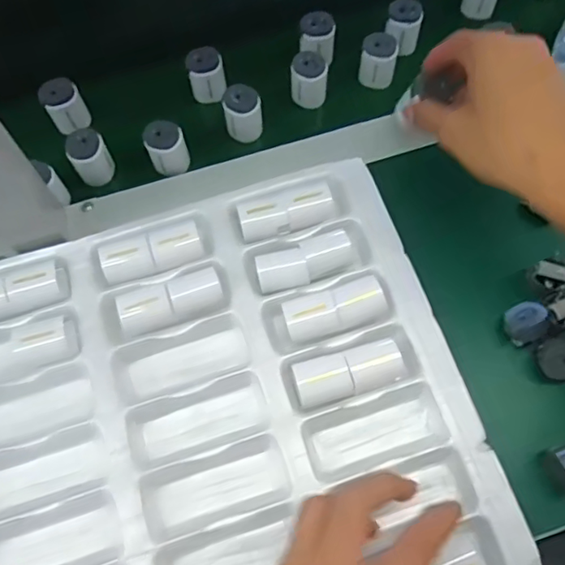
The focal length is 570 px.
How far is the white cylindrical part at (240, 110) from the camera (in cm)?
47.9
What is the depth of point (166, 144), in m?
0.454
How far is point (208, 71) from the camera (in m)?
0.479
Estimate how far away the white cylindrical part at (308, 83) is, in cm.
49.1
